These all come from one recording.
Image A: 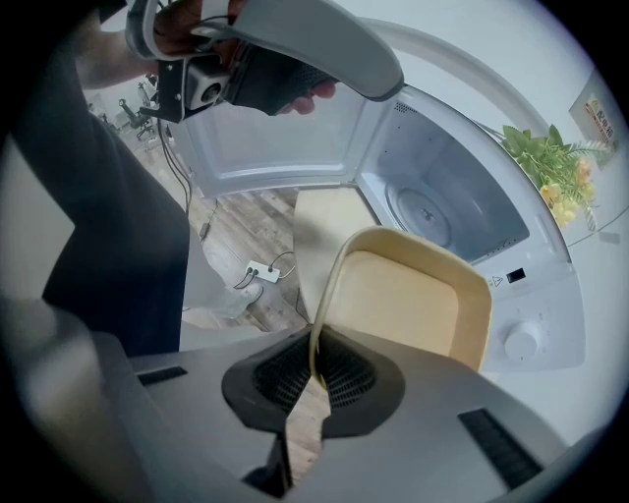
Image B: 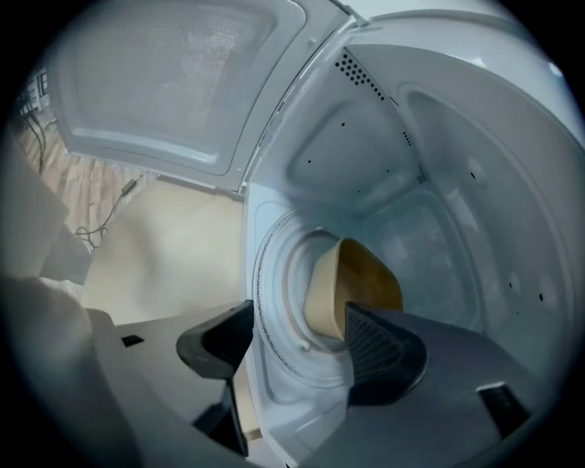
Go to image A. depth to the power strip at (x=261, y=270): 94.6 cm
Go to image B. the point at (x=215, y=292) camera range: 14.4 cm
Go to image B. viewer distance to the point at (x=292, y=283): 15.8 cm
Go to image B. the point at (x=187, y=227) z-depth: 15.5 cm
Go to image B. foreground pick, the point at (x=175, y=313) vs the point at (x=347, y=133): the point at (x=175, y=313)
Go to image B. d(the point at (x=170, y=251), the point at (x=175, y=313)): 7.2 cm
